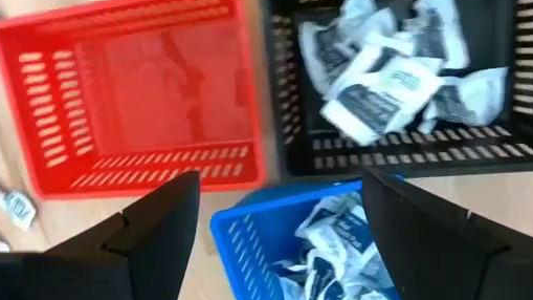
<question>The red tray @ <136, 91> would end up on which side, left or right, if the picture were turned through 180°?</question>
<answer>Right.</answer>
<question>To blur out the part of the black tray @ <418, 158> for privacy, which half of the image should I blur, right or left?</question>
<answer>Right.</answer>
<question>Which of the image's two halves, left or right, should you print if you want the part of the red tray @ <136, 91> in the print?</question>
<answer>Left.</answer>
